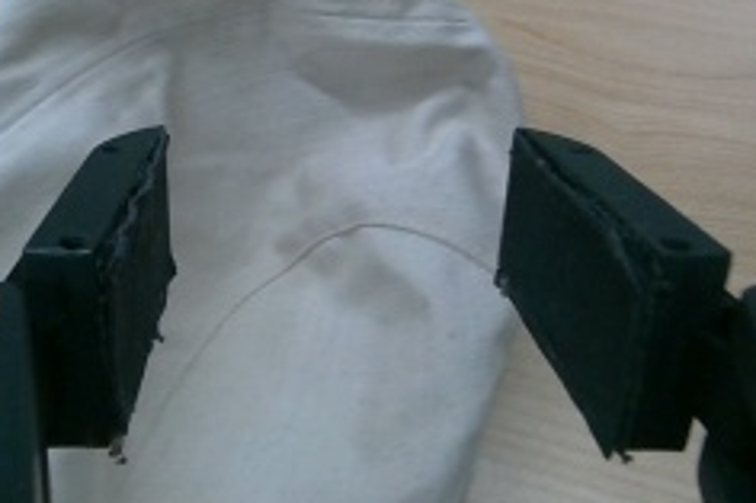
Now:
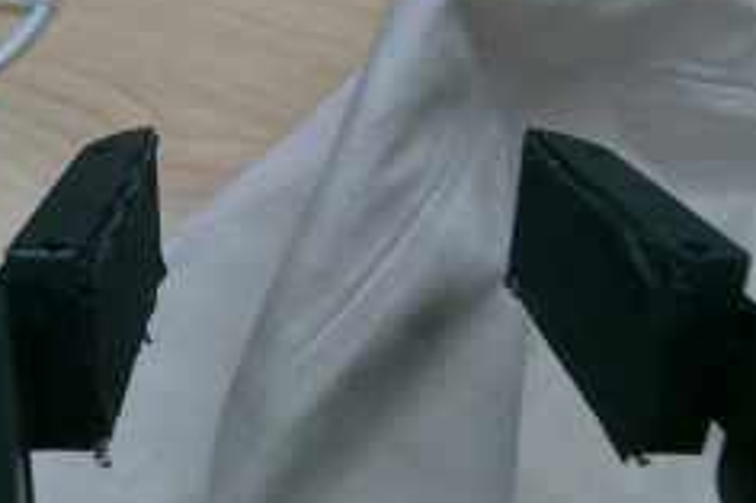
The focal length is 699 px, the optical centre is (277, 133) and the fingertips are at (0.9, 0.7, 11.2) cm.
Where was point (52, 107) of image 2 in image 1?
out of view
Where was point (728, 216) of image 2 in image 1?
[388, 130]
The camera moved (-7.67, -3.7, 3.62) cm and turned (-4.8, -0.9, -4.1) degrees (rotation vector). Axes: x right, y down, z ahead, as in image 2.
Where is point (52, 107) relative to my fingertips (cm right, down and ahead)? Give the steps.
Same point in image 1: out of view, so can't triangulate
Estimated depth ≈ 25.2 cm
Right of the camera = (x − centre x) × depth ÷ focal length = (52 − 277) × 25.2 ÷ 699 = -8.1 cm
Down from the camera = (y − centre y) × depth ÷ focal length = (107 − 133) × 25.2 ÷ 699 = -0.9 cm
Offset = (right, down, depth) − fingertips = (-8.1, -0.9, 25.2) − (0.9, 0.7, 11.2) = (-9.0, -1.6, 14.0) cm
Between the fingers? no
